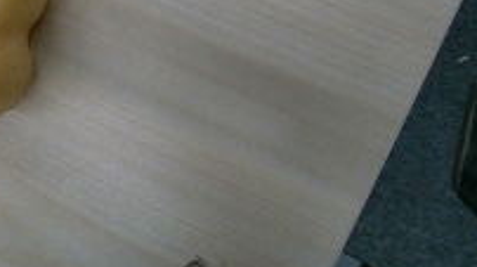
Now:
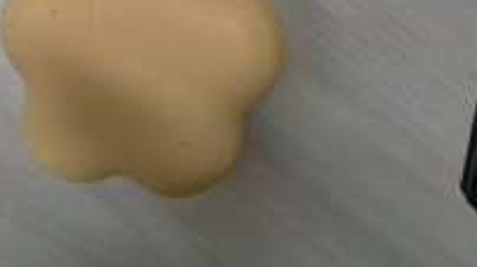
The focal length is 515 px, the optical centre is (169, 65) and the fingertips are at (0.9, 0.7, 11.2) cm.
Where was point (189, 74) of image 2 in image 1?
out of view
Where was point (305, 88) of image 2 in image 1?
[96, 16]
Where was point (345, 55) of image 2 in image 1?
out of view
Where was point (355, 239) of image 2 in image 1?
[179, 154]
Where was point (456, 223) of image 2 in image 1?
[271, 115]
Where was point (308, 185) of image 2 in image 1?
[119, 108]
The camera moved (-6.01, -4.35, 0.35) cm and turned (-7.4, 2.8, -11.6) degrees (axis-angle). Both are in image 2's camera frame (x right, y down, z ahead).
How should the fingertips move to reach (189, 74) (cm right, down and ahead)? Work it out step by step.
Same point in image 1: out of view, so can't triangulate
Estimated depth: about 10.8 cm
Right of the camera = (x - centre x) * depth / focal length = (189 - 169) * 10.8 / 515 = 0.4 cm
Down from the camera = (y - centre y) * depth / focal length = (74 - 65) * 10.8 / 515 = 0.2 cm
Offset = (right, down, depth) - fingertips = (0.4, 0.2, 10.8) - (0.9, 0.7, 11.2) = (-0.5, -0.5, -0.4) cm
Between the fingers? yes
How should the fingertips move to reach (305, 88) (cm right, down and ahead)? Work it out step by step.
Same point in image 1: (96, 16)
Lens distortion: small
With the camera's turn undone = (96, 16) rotated by (7.4, -2.8, 11.6) degrees = (87, -69)
Parallax in x = 87 - 305 = -218 px
Pixels from centre = 87 - 169 = -82 px
Depth = (focal length * move right - pixels from centre * move ahead) / parallax = (515 * (-6.01) - (-82) * 0.35) / (-218) = (-3095.15 - (-28.7)) / (-218) = -3066.45 / (-218) = 14.1 cm
Right of the camera = (x - centre x) * depth / focal length = (305 - 169) * 14.1 / 515 = 3.7 cm
Down from the camera = (y - centre y) * depth / focal length = (88 - 65) * 14.1 / 515 = 0.6 cm
Offset = (right, down, depth) - fingertips = (3.7, 0.6, 14.1) - (0.9, 0.7, 11.2) = (2.8, -0.1, 2.9) cm
Between the fingers? no
